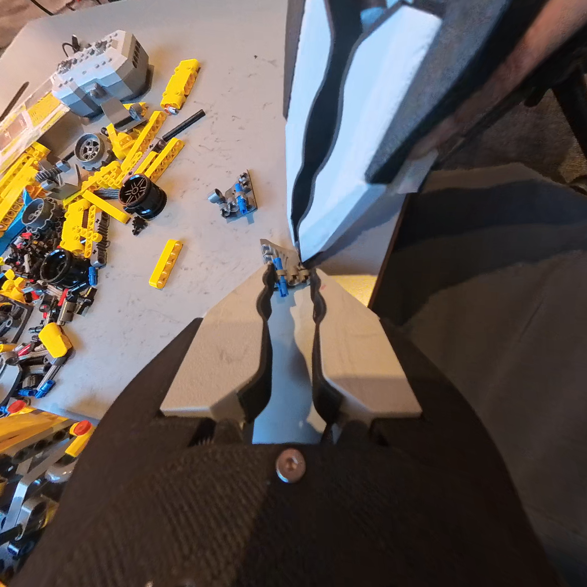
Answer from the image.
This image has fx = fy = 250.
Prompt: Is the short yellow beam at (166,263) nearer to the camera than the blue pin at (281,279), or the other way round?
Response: The blue pin.

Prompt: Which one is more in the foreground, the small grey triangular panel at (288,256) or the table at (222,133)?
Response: The small grey triangular panel.

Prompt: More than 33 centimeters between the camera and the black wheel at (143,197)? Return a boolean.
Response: False

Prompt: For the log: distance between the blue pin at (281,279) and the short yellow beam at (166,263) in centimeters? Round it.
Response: 10 centimeters.

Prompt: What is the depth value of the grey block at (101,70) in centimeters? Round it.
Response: 25 centimeters.

